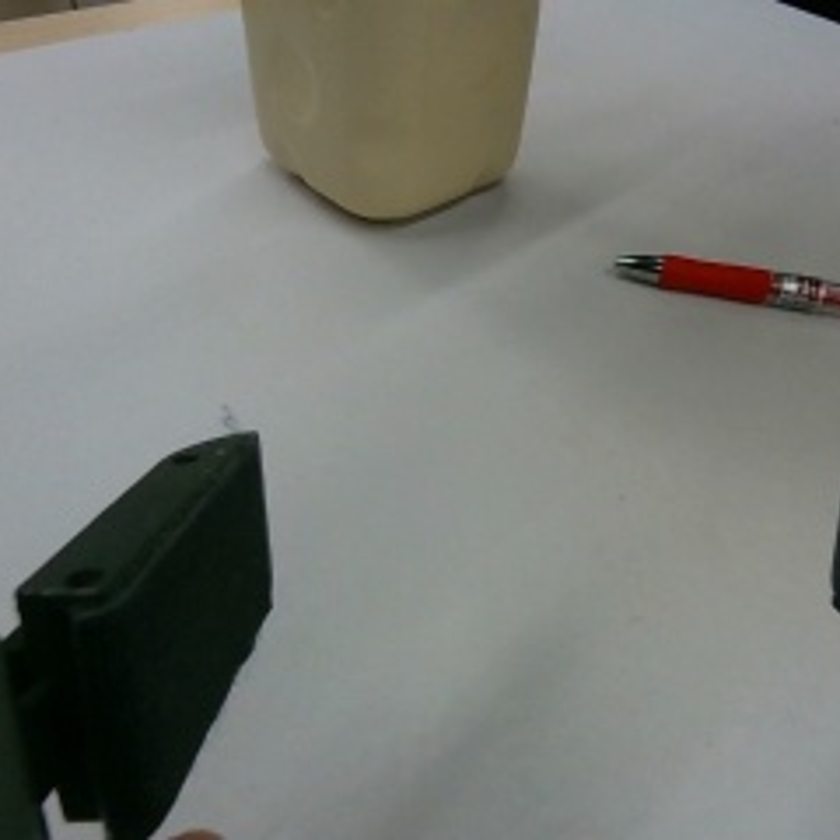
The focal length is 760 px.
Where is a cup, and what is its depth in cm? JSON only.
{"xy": [390, 96], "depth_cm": 24.5}
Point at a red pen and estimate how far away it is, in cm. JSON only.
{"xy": [820, 295], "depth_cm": 27.1}
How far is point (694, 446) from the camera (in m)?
0.23
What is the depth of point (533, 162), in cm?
33.7
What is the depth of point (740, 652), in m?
0.18
